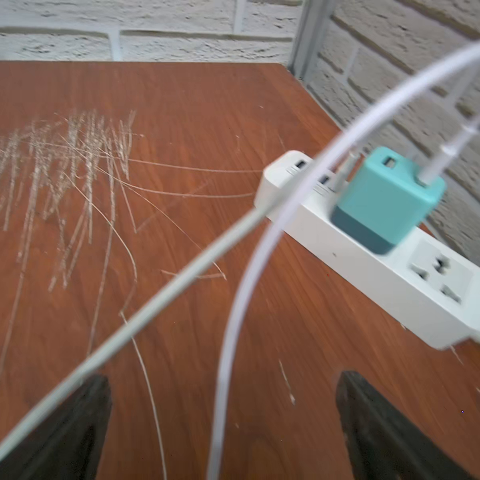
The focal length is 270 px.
Taken left-right from the claw, the white plug @ (422, 282) is located 4.7 inches to the right.
For the fingertips to be even with the white plug @ (422, 282), the arm must advance 2.9 inches.
